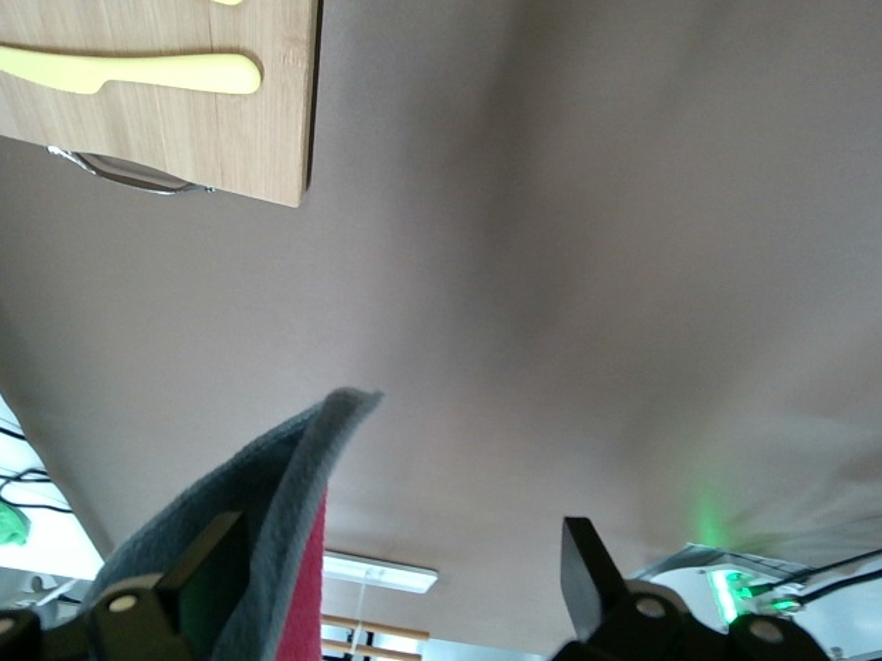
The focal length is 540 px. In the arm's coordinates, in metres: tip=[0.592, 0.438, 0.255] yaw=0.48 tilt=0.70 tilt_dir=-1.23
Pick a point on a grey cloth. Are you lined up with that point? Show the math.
Grey cloth: pixel (277, 510)
Going straight down, the gripper lands at: (465, 137)
Error right in the image: about -0.040 m
Error up in the image: about 0.007 m, ignoring height (the point only appears below the landing spot because of the viewpoint)
Image right, in the arm's axes = (cos(yaw), sin(yaw)) = (cos(0.48), sin(0.48)) = (0.887, 0.462)
Image up, in the arm's axes = (-sin(yaw), cos(yaw)) = (-0.462, 0.887)
Move = error right * image right + error up * image up = -0.040 * (0.887, 0.462) + 0.007 * (-0.462, 0.887) = (-0.039, -0.012) m
New position = tip + move = (0.592, 0.438) + (-0.039, -0.012) = (0.553, 0.426) m
Length of the move = sqrt((-0.039)^2 + (-0.012)^2) = 0.041 m
Lined up (within 0.02 m)? 0.041 >= 0.02, so no
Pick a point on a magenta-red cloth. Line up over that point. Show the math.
Magenta-red cloth: pixel (301, 634)
Going straight down, the gripper lands at: (465, 137)
Error right in the image: about -0.035 m
Error up in the image: about -0.032 m
Image right, in the arm's axes = (cos(yaw), sin(yaw)) = (cos(0.48), sin(0.48)) = (0.887, 0.462)
Image up, in the arm's axes = (-sin(yaw), cos(yaw)) = (-0.462, 0.887)
Move = error right * image right + error up * image up = -0.035 * (0.887, 0.462) + (-0.032) * (-0.462, 0.887) = (-0.016, -0.045) m
New position = tip + move = (0.592, 0.438) + (-0.016, -0.045) = (0.576, 0.393) m
Length of the move = sqrt((-0.016)^2 + (-0.045)^2) = 0.048 m
Lined up to begin with (within 0.02 m)? 0.048 >= 0.02, so no
